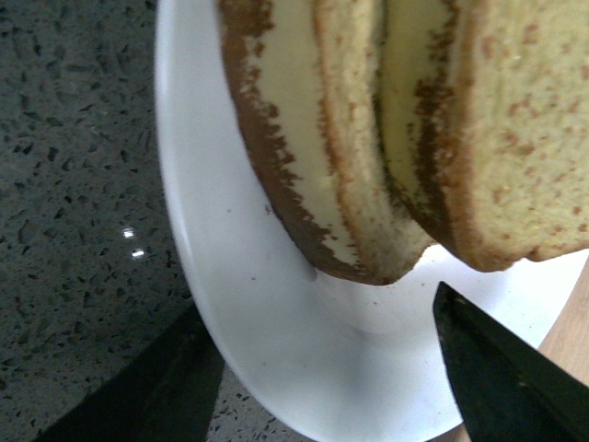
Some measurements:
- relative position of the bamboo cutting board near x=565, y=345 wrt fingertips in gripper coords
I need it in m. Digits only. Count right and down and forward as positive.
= +0.162, +0.110, +0.083
